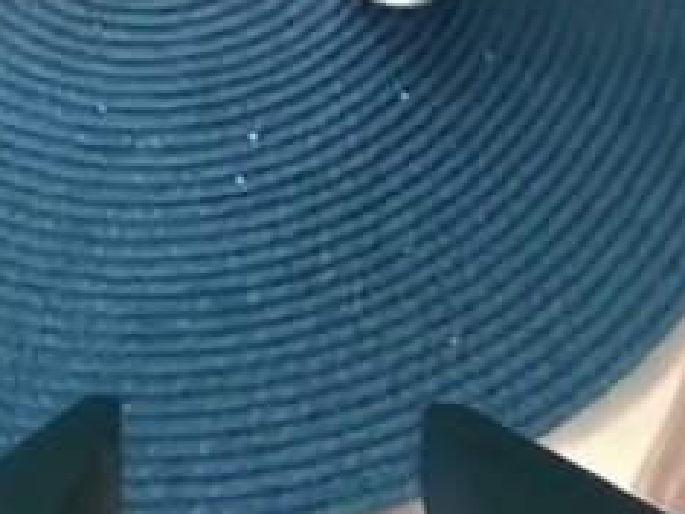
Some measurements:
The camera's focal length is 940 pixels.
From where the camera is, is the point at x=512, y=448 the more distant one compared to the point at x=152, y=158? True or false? False.
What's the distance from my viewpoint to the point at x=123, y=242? From where the picture was taken, the point at x=123, y=242 is about 23.6 cm away.
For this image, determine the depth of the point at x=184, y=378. The point at x=184, y=378 is at a depth of 22.6 cm.
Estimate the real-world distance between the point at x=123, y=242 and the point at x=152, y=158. The estimated distance from the point at x=152, y=158 to the point at x=123, y=242 is 2.5 cm.
